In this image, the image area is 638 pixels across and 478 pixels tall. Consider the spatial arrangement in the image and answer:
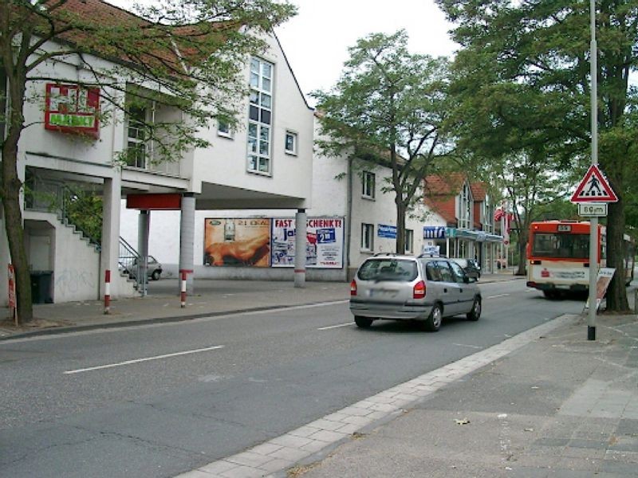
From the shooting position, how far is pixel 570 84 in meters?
16.0

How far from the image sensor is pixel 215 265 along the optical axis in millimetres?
38469

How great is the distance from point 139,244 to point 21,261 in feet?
47.4

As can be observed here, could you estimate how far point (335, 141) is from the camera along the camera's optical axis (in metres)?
32.9

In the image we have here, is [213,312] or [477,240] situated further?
[477,240]

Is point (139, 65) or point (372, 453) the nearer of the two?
point (372, 453)

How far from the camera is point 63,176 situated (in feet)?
68.1

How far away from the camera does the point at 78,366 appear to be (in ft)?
30.8

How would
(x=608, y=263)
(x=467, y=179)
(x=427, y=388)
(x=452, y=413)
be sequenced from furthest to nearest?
(x=467, y=179) > (x=608, y=263) > (x=427, y=388) > (x=452, y=413)

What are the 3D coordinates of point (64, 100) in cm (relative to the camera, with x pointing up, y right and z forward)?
(371, -681, 1728)

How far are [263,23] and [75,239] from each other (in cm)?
926

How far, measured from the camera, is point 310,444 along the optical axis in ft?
19.3

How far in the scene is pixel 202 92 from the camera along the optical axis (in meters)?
19.8

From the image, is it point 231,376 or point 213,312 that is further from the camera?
point 213,312

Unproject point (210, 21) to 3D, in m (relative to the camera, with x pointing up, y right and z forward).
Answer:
(4.98, -2.47, 14.73)

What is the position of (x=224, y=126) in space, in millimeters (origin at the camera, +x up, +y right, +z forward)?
(4251, -3560, 24297)

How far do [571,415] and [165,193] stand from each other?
19.7 meters

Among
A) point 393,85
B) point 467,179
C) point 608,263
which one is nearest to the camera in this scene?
point 608,263

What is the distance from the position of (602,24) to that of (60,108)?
43.2ft

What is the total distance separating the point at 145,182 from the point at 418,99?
44.4 ft

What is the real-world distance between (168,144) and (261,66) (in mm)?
12656

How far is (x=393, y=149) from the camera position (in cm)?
3209

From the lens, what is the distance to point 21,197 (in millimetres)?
17078
